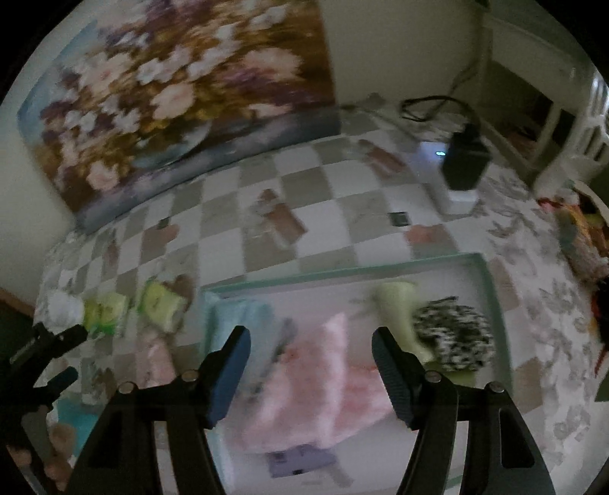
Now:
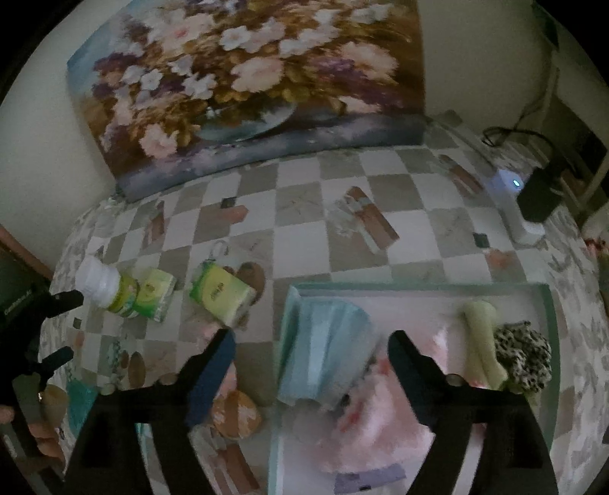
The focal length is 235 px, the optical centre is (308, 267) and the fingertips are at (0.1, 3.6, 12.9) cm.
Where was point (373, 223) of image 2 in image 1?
[283, 221]
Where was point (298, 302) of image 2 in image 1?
[215, 304]
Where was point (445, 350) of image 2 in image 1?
[340, 336]
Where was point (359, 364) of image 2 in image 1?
[267, 355]
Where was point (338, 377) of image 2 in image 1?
[251, 367]
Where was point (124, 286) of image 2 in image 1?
[88, 311]
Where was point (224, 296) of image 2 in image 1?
[161, 308]
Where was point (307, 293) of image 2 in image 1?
[228, 295]
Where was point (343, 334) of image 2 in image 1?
[251, 329]
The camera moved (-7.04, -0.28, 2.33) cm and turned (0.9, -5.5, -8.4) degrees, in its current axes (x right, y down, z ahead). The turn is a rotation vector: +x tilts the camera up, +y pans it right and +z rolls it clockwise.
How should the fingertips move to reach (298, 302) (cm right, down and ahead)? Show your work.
Match in image 1: (215, 304)
Lens distortion: too large to triangulate
Depth ~ 21.1 cm
Right of the camera = (x - centre x) * depth / focal length = (298 - 308) * 21.1 / 235 = -0.9 cm
Down from the camera = (y - centre y) * depth / focal length = (302 - 267) * 21.1 / 235 = 3.1 cm
From the fingertips = (right, down, depth) - fingertips = (-0.9, 3.1, 21.1) - (0.1, 3.6, 12.9) = (-1.0, -0.5, 8.2) cm
Would the fingertips close on that exact spot? no
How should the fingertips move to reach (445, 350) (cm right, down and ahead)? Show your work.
Match in image 1: (340, 336)
Lens distortion: too large to triangulate
Depth ~ 14.4 cm
Right of the camera ~ 10.1 cm
Down from the camera ~ 6.1 cm
From the fingertips = (right, down, depth) - fingertips = (10.1, 6.1, 14.4) - (0.1, 3.6, 12.9) = (10.0, 2.5, 1.5) cm
Would the fingertips close on that exact spot? no
